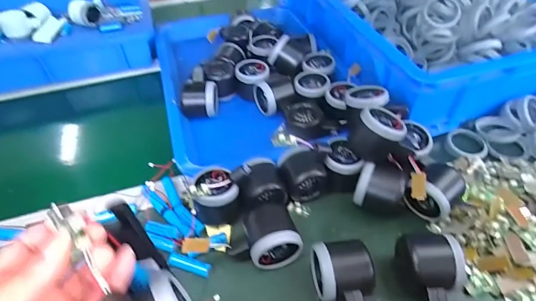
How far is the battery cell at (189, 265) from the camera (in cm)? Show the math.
Edge pixels: (168, 256), (209, 271)
Physical size ≈ 5.0 cm
Size in the image = √((209 − 168)² + (271 − 256)²) = 44 px
Focal length ≈ 330 px
Distance = focal length × physical size ÷ size in the image = 330 × 5.0 ÷ 44 = 37.5 cm
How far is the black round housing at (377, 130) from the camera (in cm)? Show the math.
Edge pixels: (349, 134), (406, 134)
Physical size ≈ 7.5 cm
Size in the image = 406 − 349 = 57 px
Distance = focal length × physical size ÷ size in the image = 330 × 7.5 ÷ 57 = 43.4 cm
